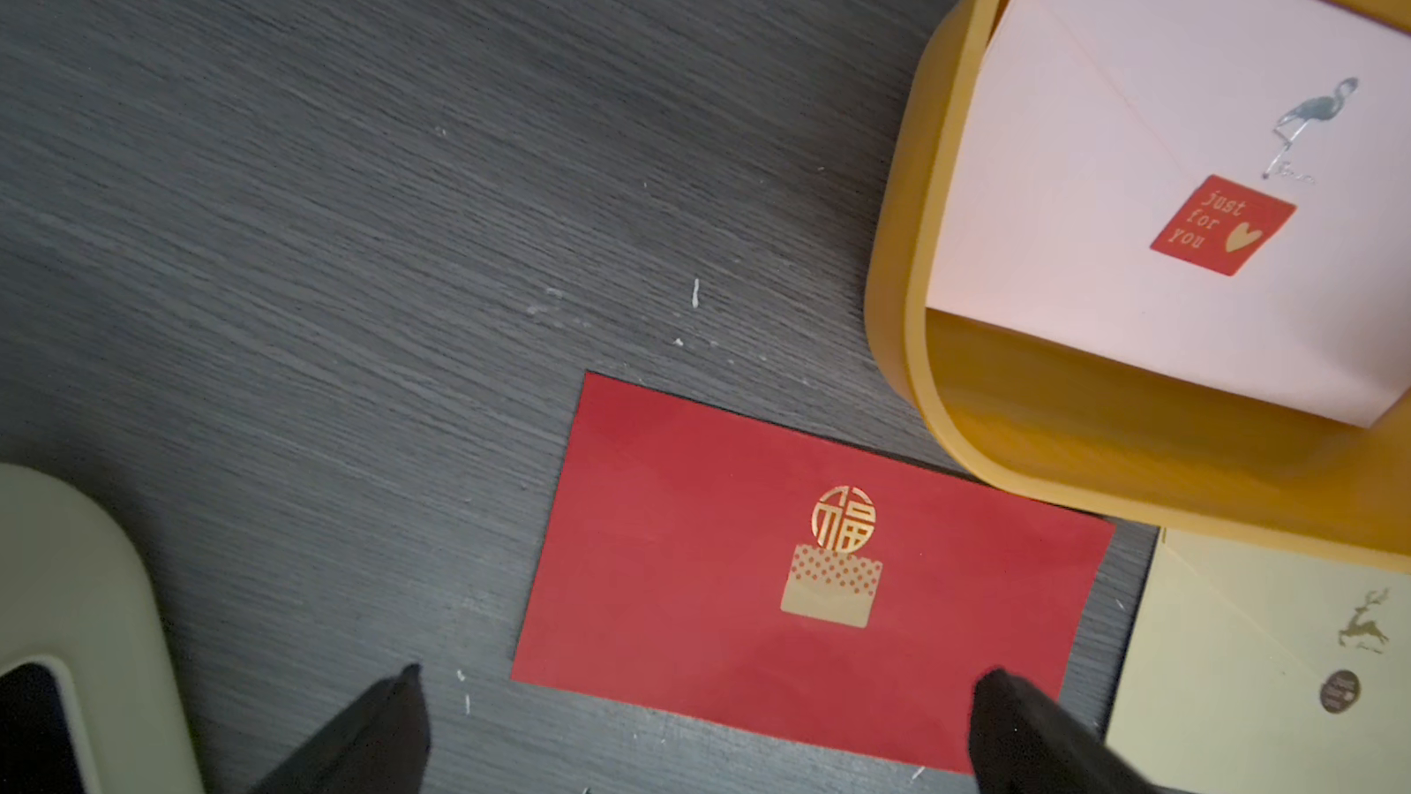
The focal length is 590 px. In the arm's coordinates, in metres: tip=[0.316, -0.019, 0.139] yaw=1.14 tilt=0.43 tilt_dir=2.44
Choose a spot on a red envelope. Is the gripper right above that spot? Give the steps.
Red envelope: at (649, 529)
Where the gripper would land: (643, 508)
Gap right in the picture ~ 0.002 m
Gap up in the picture ~ -0.008 m
Picture right, in the arm's axes = (cos(yaw), sin(yaw)) = (cos(1.14), sin(1.14)) = (0.418, 0.909)
Picture up, in the arm's axes = (-sin(yaw), cos(yaw)) = (-0.909, 0.418)
Move = gap right * picture right + gap up * picture up = 0.002 * (0.418, 0.909) + (-0.008) * (-0.909, 0.418) = (0.008, -0.002) m
New position = tip + move = (0.316, -0.019) + (0.008, -0.002) = (0.324, -0.021) m
Length of the move = sqrt(0.008**2 + (-0.002)**2) = 0.008 m
Lined up (within 0.02 m)? 0.008 < 0.02, so yes
